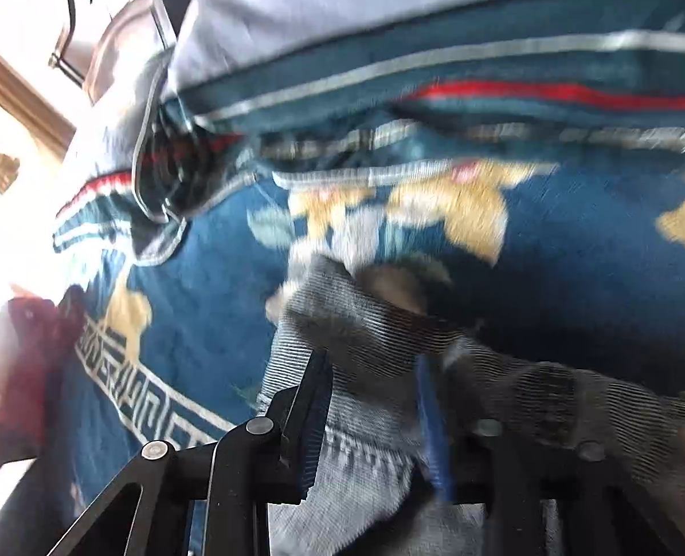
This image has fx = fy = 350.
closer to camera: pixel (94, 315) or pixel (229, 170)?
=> Pixel (229, 170).
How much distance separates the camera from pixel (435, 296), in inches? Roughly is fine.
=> 7 inches.
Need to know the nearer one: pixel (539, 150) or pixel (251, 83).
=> Pixel (539, 150).
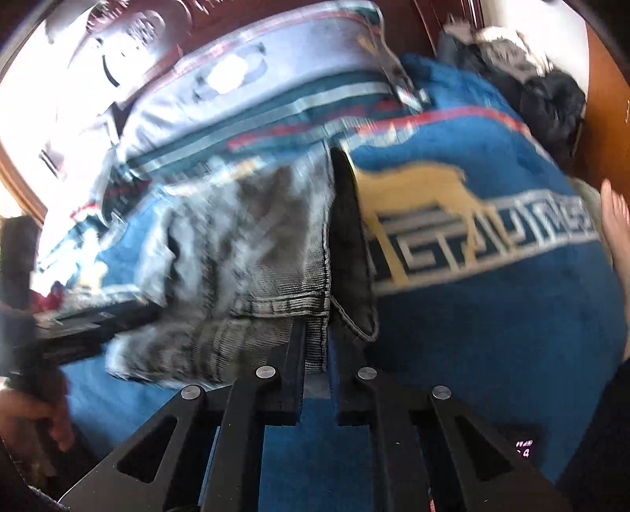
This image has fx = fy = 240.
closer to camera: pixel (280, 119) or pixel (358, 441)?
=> Pixel (358, 441).
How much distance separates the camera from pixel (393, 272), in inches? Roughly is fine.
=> 7 inches.
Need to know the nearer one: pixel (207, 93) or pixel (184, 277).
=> Pixel (184, 277).
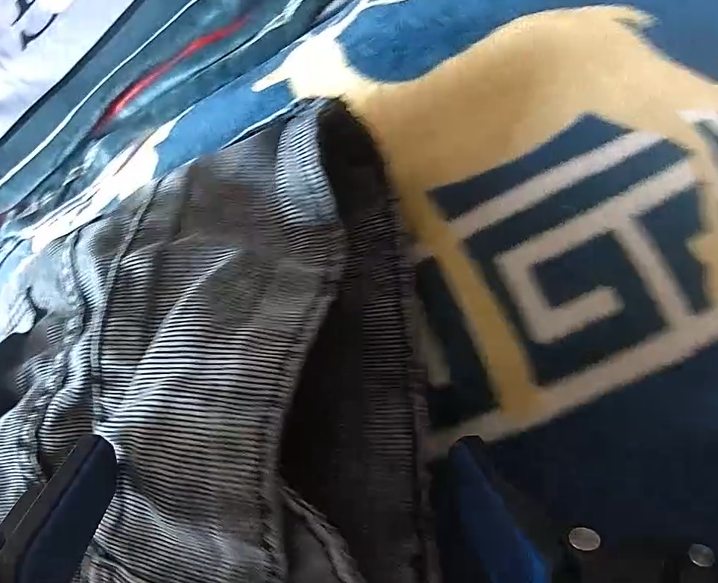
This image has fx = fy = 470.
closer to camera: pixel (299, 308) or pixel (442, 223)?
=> Pixel (299, 308).
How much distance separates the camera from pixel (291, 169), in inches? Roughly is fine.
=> 5 inches.
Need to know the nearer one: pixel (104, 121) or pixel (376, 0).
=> Pixel (376, 0).
